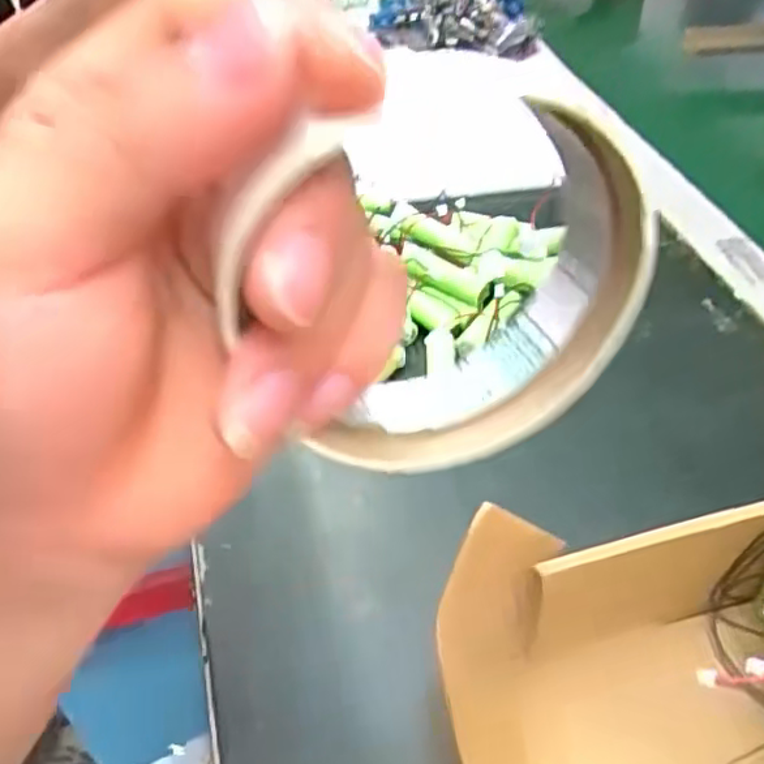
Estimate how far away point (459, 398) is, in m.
0.149
